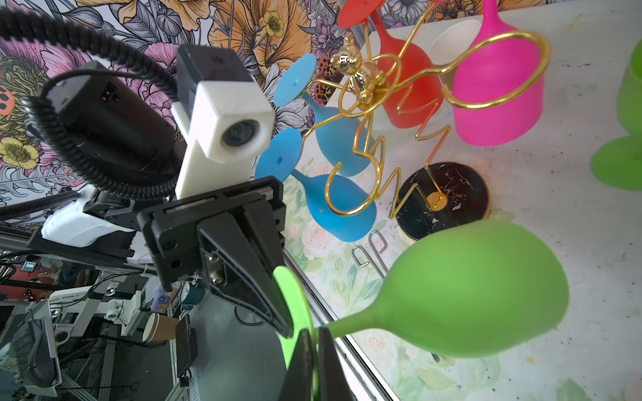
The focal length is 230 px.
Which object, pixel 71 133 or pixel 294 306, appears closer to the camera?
pixel 294 306

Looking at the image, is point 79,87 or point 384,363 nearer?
point 79,87

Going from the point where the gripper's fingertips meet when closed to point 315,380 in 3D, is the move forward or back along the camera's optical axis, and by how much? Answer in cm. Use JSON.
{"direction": "back", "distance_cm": 2.0}

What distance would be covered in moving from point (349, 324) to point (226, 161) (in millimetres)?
108

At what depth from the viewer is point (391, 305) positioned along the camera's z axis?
5.09 inches

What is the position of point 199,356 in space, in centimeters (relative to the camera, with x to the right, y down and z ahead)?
(-37.4, 43.5, 72.7)

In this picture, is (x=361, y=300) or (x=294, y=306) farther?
(x=361, y=300)

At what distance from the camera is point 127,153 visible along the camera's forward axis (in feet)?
0.540

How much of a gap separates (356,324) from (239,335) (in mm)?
628

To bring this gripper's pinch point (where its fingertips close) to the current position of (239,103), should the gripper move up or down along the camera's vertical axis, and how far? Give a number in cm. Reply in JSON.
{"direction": "up", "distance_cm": 9.8}

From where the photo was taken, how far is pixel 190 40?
56.8 cm

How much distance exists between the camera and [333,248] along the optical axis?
543mm

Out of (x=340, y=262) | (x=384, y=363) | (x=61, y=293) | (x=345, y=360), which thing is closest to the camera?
(x=384, y=363)

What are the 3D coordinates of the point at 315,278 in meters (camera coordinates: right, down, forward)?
(0.001, 0.151, 0.545)

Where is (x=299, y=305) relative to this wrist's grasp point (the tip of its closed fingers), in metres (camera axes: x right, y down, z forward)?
(-0.006, -0.010, 0.011)

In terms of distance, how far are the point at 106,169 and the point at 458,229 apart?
0.248m

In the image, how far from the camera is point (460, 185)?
1.284 feet

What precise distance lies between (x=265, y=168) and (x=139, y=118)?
12.3cm

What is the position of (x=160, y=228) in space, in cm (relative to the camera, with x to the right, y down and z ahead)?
(-9.1, 0.9, 13.2)

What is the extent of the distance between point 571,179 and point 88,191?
2.017 feet

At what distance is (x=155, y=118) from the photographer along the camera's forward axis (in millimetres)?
178

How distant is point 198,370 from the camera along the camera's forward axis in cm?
70.4

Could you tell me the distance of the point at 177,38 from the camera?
0.553 metres

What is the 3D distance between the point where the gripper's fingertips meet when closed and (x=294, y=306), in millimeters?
21

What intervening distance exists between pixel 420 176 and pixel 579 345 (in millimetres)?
296

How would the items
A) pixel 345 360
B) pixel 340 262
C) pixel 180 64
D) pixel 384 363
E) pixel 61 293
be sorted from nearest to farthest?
pixel 180 64 < pixel 384 363 < pixel 345 360 < pixel 340 262 < pixel 61 293

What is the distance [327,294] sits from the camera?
1.666 feet
